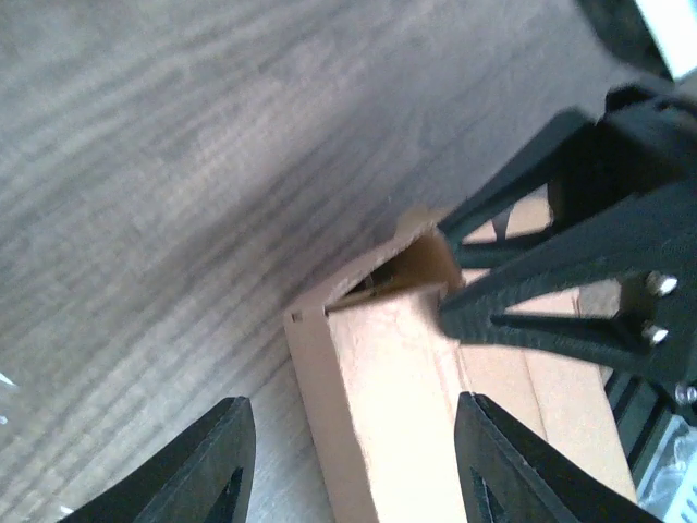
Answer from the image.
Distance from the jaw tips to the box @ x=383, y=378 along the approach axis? Approximately 3.9 cm.
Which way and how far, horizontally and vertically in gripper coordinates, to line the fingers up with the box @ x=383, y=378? Right: 0.9 cm, down: 2.1 cm.
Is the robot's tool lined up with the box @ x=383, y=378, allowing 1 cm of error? No
